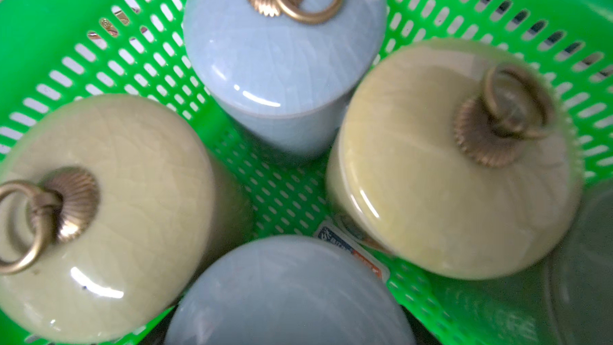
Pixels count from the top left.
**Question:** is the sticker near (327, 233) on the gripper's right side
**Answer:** yes

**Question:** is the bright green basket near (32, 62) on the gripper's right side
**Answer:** no

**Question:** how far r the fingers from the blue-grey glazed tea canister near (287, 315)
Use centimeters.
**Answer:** 3.4 centimeters

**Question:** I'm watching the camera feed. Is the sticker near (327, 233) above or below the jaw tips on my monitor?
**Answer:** above

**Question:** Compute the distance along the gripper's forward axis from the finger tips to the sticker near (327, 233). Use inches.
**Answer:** 2.6 inches

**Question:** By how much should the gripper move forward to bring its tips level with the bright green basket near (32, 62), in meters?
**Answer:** 0.036 meters

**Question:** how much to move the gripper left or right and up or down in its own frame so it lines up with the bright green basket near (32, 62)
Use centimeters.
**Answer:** left: 10.0 centimeters; up: 8.8 centimeters

